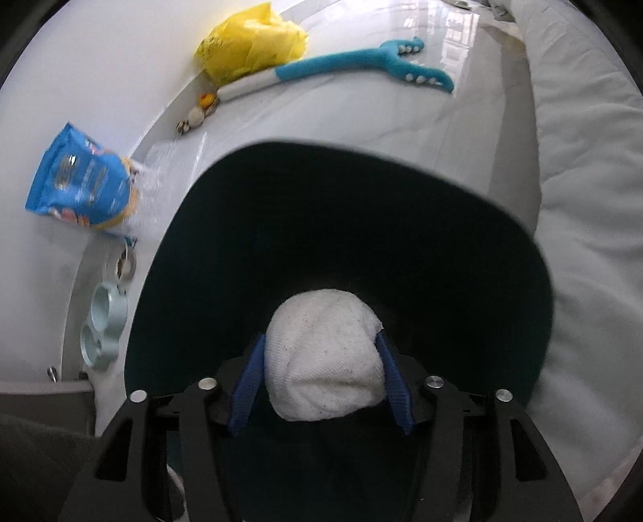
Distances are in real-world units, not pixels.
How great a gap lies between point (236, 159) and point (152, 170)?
549 mm

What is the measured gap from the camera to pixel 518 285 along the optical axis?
102mm

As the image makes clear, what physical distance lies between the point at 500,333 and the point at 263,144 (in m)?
0.182

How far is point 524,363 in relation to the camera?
8.9cm

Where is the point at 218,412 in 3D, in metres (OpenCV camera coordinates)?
(-0.034, 0.046, 0.066)

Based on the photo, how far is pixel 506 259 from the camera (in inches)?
4.16

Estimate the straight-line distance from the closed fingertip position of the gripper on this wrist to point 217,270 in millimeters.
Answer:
105

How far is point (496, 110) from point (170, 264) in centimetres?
70.0

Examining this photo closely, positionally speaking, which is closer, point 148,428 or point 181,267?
point 148,428

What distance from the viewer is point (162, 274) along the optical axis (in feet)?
0.442

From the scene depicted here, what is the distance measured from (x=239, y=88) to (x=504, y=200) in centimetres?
69.5

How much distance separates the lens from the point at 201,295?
0.569 feet

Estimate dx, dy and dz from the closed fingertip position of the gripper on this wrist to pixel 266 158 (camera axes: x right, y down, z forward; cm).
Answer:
(-3.4, -10.5, 0.5)

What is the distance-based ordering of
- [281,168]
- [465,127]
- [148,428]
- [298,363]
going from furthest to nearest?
1. [465,127]
2. [281,168]
3. [298,363]
4. [148,428]

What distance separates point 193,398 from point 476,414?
0.095 m

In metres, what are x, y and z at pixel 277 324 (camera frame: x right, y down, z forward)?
(-0.022, 0.026, 0.120)

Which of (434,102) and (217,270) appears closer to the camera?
(217,270)

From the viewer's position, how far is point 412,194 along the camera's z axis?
0.393 ft

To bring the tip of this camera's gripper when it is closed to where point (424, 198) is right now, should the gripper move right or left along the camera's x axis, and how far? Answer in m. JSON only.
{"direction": "right", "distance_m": 0.053}

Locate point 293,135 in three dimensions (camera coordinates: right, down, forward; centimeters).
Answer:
(-6.2, -29.0, 47.0)

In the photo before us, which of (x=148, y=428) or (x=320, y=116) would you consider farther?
(x=320, y=116)

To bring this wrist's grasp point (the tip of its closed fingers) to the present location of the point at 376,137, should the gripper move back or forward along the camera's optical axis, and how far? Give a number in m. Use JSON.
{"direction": "forward", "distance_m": 0.303}

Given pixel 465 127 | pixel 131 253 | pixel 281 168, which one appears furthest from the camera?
pixel 131 253

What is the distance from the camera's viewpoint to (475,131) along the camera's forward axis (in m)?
0.393

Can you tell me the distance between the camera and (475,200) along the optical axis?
100 millimetres

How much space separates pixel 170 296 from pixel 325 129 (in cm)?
45.6

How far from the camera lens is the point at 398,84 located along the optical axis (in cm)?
45.3
